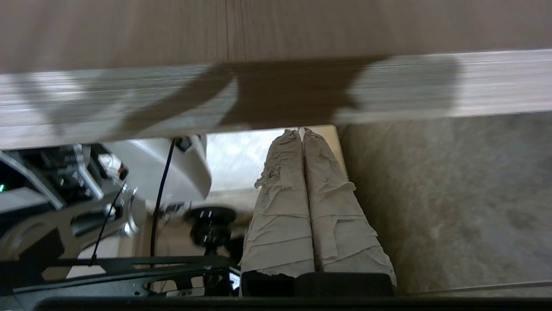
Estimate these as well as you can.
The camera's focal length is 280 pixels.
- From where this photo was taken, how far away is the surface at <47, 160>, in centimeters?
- The estimated depth of the surface at <47, 160> from the camera is 55.4 centimeters.
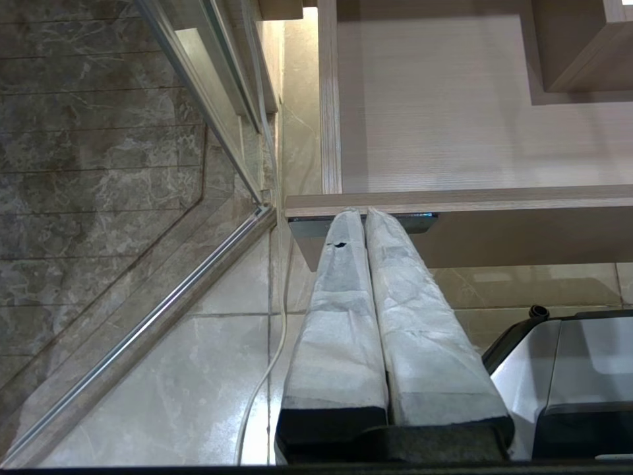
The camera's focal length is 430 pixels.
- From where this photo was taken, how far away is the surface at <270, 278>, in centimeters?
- The estimated depth of the surface at <270, 278> from the camera is 74.4 centimeters.
